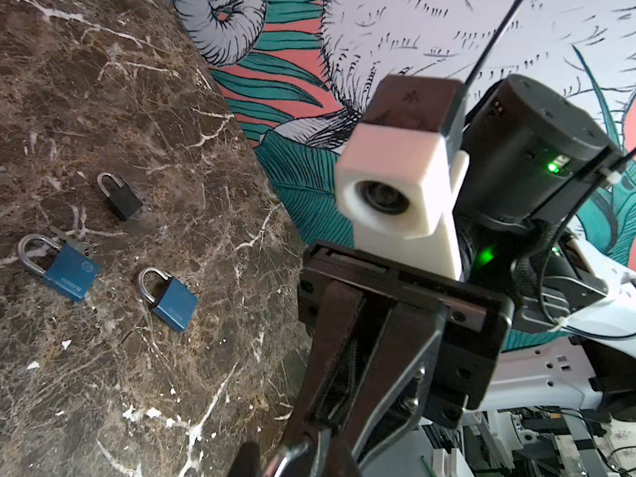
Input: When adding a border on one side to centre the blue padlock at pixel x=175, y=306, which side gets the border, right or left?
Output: left
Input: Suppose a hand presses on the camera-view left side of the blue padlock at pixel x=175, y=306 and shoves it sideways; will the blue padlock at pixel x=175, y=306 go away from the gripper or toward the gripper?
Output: toward the gripper
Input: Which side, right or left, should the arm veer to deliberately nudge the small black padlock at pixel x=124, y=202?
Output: left
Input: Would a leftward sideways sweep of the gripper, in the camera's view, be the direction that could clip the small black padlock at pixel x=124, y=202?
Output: yes
